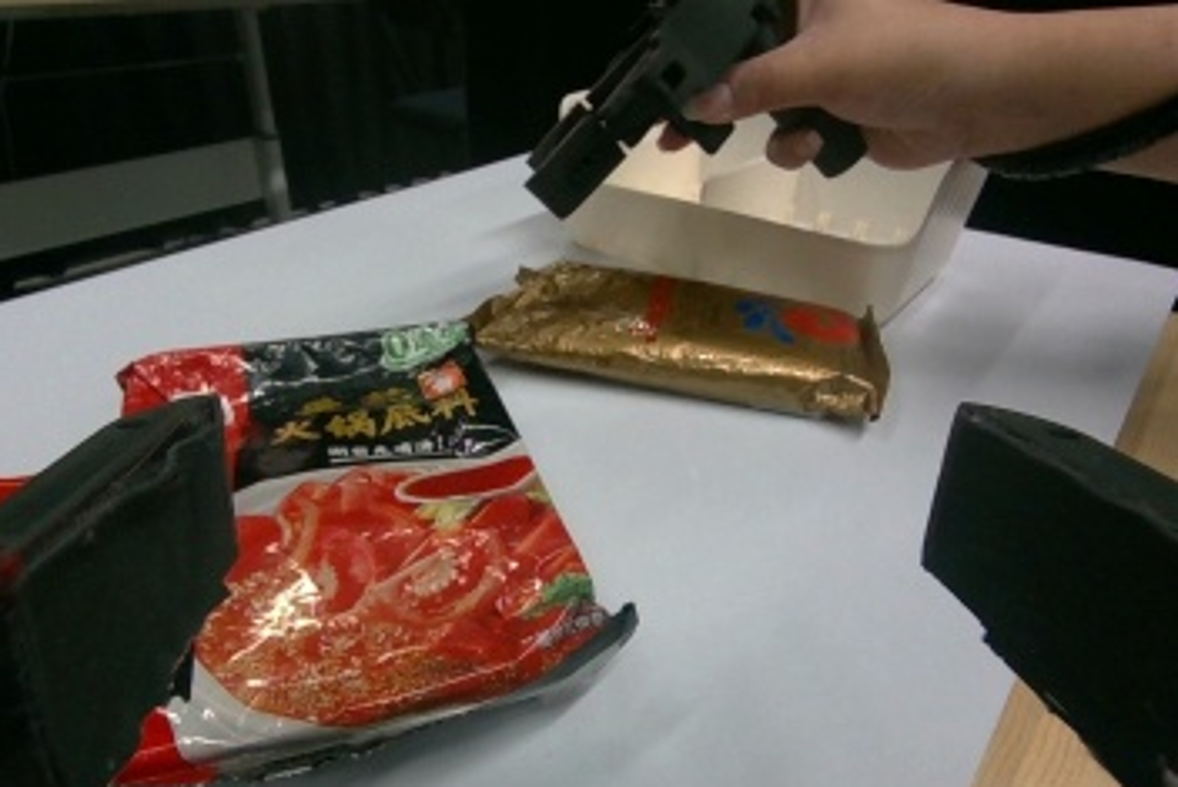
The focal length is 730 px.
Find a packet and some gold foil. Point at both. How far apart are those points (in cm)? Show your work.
Packet: pixel (409, 611), depth ≈ 19.0 cm
Gold foil: pixel (667, 333), depth ≈ 33.7 cm
Gap across the image ≈ 13.1 cm
Depth gap = 33.7 − 19.0 = 14.7 cm
Total distance = √(gap across the image² + depth gap²) = √(13.1² + 14.7²) = 19.7 cm
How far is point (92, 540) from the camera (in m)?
0.062
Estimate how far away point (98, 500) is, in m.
0.065
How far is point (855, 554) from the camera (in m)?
0.249
